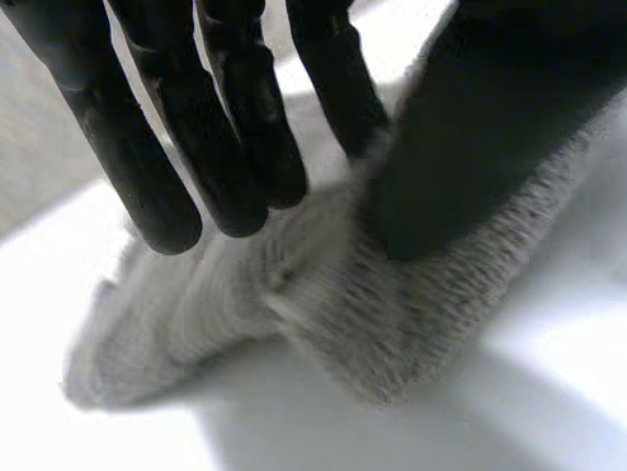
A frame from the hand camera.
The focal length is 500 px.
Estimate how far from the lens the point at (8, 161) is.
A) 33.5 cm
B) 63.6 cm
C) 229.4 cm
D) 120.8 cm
B)
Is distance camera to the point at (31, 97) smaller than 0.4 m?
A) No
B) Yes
A)
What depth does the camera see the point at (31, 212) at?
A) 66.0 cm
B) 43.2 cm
A)
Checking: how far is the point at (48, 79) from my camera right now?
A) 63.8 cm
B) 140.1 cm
A)
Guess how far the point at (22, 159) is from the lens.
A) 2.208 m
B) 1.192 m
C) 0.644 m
C)
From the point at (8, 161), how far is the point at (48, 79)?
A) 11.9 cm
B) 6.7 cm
A)
